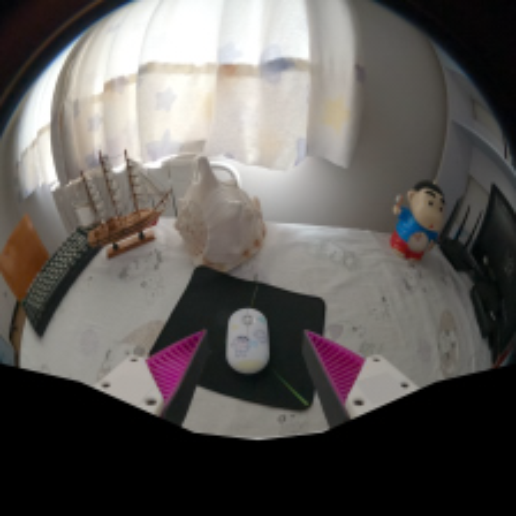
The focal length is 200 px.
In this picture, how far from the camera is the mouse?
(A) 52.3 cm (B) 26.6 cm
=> B
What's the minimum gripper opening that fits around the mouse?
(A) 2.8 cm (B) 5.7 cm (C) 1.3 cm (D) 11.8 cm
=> B
